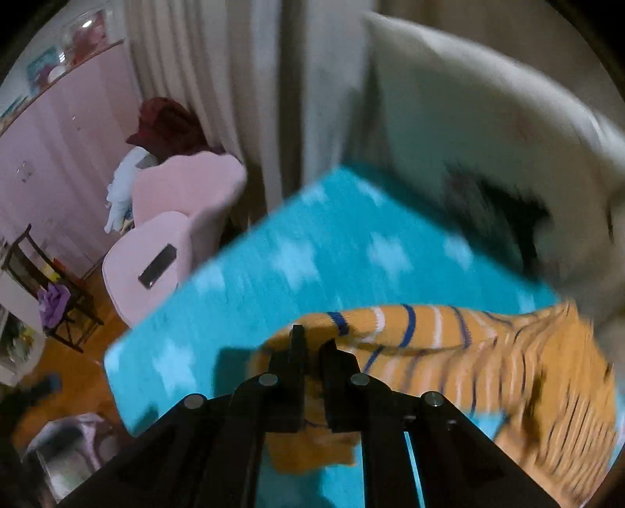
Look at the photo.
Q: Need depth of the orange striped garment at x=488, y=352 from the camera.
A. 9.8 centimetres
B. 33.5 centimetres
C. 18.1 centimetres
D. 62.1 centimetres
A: C
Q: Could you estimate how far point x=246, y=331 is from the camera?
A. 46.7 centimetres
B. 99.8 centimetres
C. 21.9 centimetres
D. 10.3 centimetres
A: C
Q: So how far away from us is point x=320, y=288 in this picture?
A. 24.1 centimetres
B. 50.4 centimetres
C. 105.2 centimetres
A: A
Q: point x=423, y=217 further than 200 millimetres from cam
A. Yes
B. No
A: A
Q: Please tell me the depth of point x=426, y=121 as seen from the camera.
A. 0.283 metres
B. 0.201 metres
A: B
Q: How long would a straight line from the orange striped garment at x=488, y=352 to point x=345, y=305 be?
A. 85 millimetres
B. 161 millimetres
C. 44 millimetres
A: B
